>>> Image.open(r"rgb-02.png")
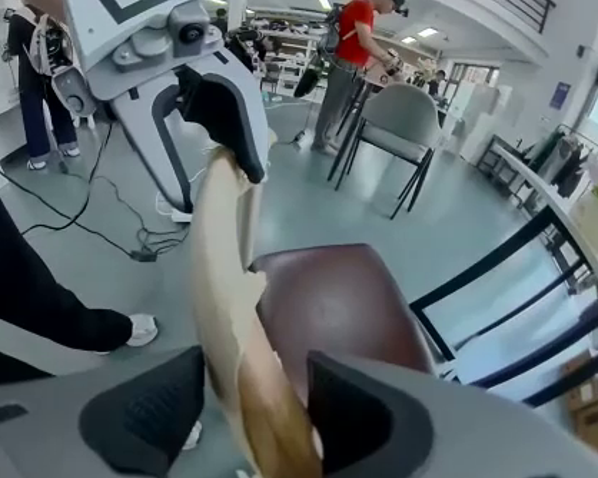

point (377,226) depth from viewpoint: 1.40 m
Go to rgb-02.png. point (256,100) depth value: 0.16 m
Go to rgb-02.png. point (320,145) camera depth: 1.94 m
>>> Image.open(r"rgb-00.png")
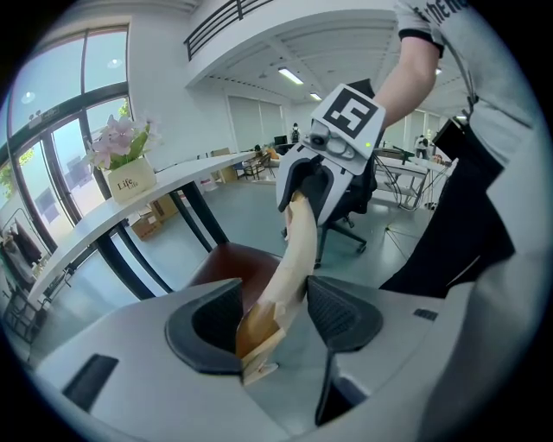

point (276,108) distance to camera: 4.57 m
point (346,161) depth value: 0.16 m
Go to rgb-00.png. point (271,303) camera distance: 0.08 m
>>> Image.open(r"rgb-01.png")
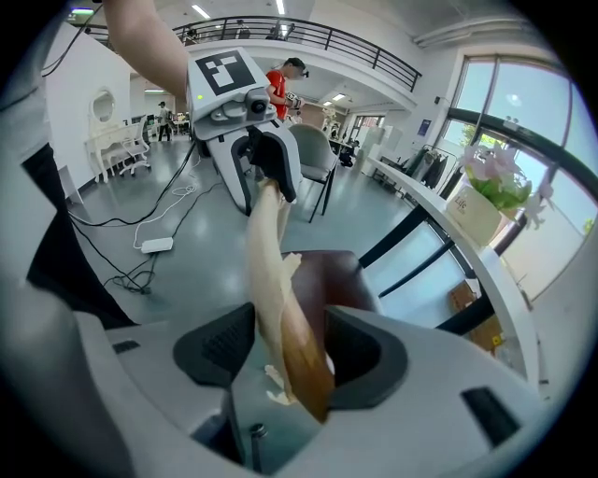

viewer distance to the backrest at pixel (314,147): 0.87 m
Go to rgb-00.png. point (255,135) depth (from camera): 4.05 m
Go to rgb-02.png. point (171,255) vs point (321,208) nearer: Point (171,255)
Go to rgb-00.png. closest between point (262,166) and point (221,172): Point (221,172)
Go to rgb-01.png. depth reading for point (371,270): 1.11 m
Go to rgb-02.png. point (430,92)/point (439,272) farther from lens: Point (430,92)
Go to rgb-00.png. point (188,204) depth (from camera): 1.97 m
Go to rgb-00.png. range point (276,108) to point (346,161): 6.33 m
